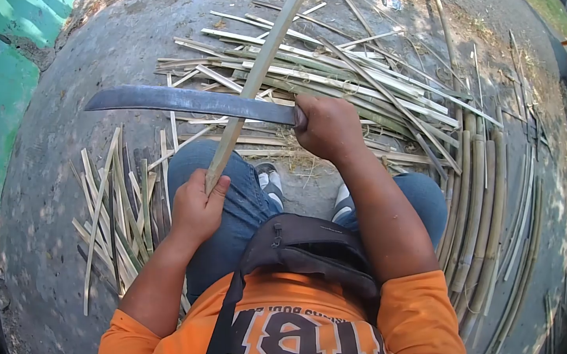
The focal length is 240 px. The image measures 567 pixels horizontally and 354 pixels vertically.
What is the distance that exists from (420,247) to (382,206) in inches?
3.28

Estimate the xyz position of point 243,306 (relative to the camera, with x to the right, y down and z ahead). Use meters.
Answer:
(-0.049, 0.176, 0.290)

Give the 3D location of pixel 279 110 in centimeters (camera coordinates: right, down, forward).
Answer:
(-0.4, -9.6, 33.9)

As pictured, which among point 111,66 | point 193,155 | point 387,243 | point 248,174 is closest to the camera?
point 387,243

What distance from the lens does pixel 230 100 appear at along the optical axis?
301 millimetres

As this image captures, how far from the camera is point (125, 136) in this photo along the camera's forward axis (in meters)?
0.794

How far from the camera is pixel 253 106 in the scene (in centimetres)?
31.8

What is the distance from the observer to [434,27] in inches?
37.22

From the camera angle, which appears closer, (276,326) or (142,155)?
(276,326)

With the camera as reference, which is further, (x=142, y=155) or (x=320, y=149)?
(x=142, y=155)

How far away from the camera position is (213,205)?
34.3cm

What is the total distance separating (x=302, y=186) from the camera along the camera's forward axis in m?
0.796

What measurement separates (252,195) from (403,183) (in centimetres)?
28.0

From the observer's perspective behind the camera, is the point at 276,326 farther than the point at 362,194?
No

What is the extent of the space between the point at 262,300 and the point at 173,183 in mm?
245

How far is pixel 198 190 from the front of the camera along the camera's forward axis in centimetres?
34.0

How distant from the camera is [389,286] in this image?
0.299 metres

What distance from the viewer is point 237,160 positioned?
1.439 ft

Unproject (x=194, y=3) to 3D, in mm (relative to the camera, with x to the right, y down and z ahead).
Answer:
(-434, -936, 979)

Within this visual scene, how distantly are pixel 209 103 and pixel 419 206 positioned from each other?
0.366 metres

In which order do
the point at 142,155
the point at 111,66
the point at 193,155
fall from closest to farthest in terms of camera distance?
the point at 193,155 → the point at 142,155 → the point at 111,66

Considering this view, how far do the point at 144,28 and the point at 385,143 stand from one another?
4.201 ft

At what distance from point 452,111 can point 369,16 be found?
596mm
